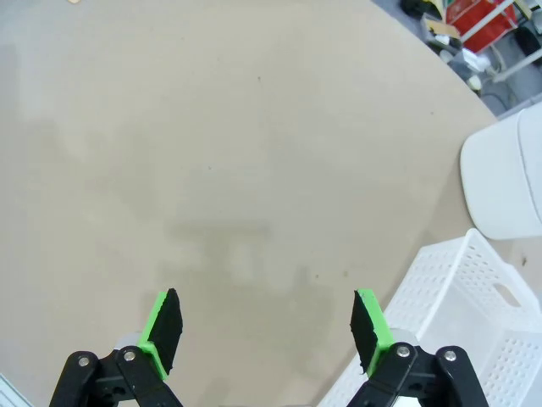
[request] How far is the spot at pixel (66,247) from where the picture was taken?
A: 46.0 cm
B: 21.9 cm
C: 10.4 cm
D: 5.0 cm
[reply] B
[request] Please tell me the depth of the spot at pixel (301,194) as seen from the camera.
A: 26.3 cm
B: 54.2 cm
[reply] A
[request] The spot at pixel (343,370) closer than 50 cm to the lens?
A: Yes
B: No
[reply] A
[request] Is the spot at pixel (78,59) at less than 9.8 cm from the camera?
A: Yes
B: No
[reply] B
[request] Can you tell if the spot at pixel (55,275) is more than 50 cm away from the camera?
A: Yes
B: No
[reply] B
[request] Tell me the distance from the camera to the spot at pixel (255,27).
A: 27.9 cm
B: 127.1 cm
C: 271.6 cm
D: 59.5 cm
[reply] A
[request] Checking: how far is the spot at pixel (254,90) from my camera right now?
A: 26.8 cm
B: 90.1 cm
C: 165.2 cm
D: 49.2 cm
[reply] A
